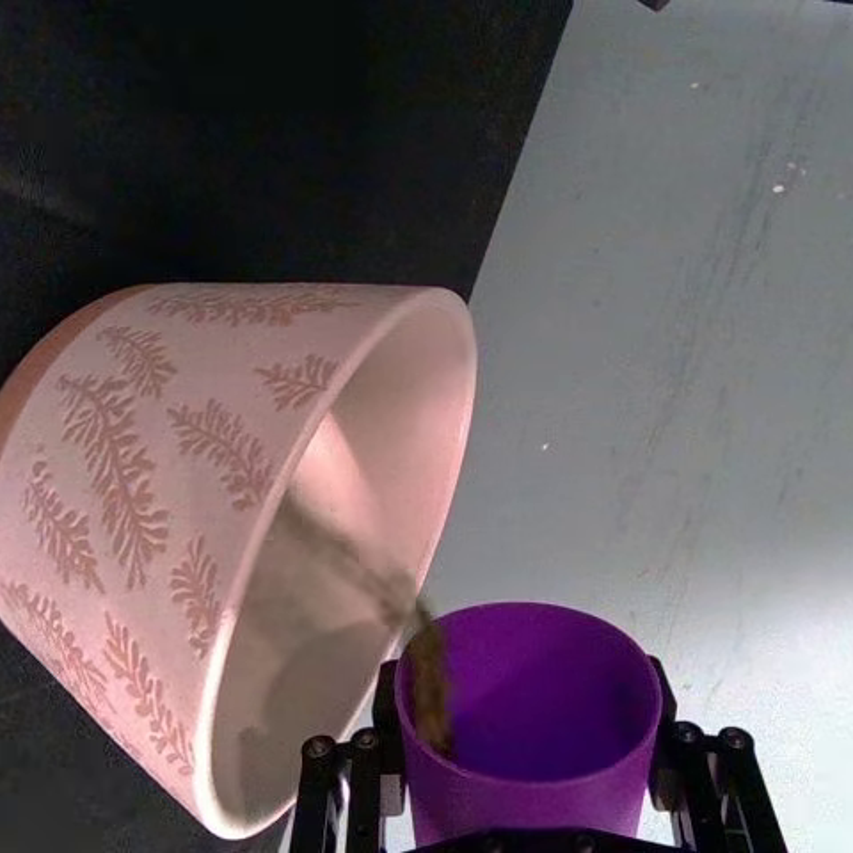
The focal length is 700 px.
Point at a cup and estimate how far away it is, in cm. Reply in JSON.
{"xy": [214, 470], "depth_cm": 11.8}
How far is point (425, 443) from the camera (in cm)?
22.6
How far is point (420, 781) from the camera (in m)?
0.135
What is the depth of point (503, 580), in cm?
73.7
